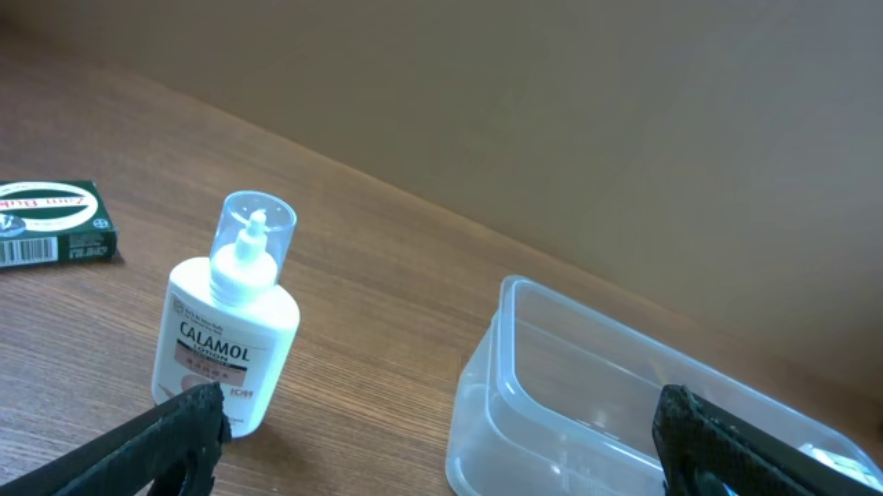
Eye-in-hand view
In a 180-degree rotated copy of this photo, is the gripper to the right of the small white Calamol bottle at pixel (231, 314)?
no
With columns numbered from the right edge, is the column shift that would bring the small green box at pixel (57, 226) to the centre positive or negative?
negative
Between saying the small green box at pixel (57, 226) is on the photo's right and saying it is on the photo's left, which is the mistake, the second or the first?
the first
